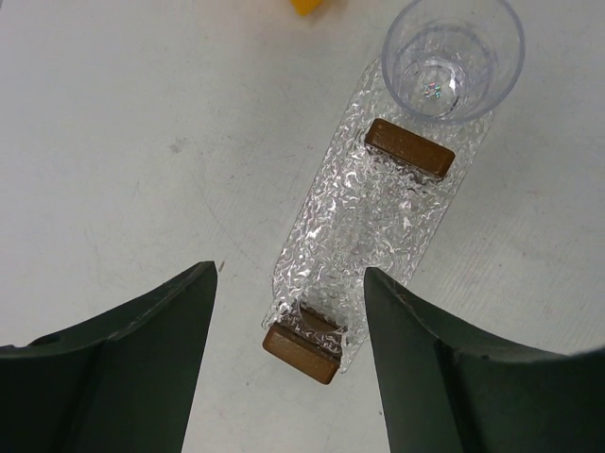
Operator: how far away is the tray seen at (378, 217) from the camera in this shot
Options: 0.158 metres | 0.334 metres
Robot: 0.334 metres
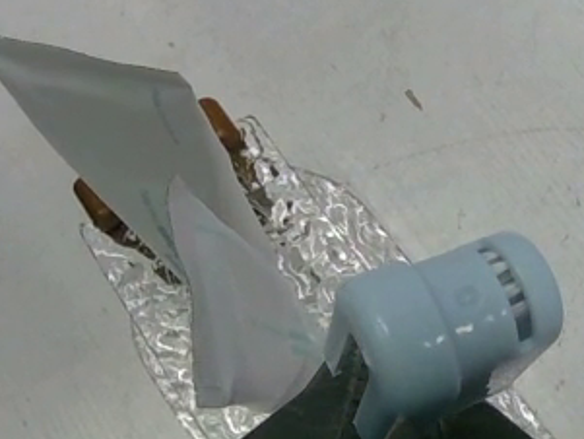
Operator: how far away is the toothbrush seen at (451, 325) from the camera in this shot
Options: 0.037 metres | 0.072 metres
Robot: 0.072 metres
